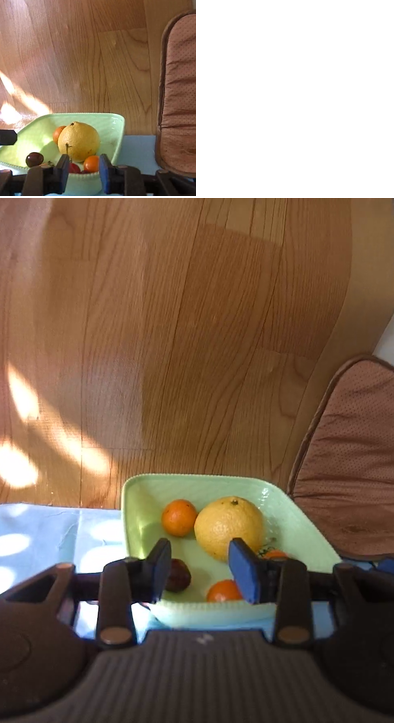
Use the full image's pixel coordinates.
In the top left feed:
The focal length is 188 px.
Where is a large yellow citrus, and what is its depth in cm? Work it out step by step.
Location: (79, 140)
Opposite edges: (62, 129), (95, 154)
Span in the image = √((95 - 62)² + (154 - 129)²) = 41 px
Actual span ≈ 6.5 cm
Distance = focal length × actual span / span in the image = 188 × 6.5 / 41 = 29.8 cm
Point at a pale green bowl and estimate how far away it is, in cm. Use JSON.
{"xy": [113, 126], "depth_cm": 32.8}
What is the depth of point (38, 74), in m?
0.41
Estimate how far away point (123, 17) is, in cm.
29.0
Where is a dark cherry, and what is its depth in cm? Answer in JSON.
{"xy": [34, 159], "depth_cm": 28.1}
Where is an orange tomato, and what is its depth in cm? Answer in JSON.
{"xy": [91, 163], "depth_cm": 23.7}
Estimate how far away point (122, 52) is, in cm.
33.3
